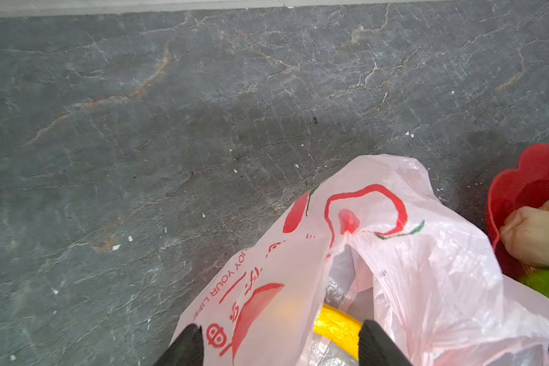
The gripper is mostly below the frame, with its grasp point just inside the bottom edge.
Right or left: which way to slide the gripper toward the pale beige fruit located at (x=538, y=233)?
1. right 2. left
1
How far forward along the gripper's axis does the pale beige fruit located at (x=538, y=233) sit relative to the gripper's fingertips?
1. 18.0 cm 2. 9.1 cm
1
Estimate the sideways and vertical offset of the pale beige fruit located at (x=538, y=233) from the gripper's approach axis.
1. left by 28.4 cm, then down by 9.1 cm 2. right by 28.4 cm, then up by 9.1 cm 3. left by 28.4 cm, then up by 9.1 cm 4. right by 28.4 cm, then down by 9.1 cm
4
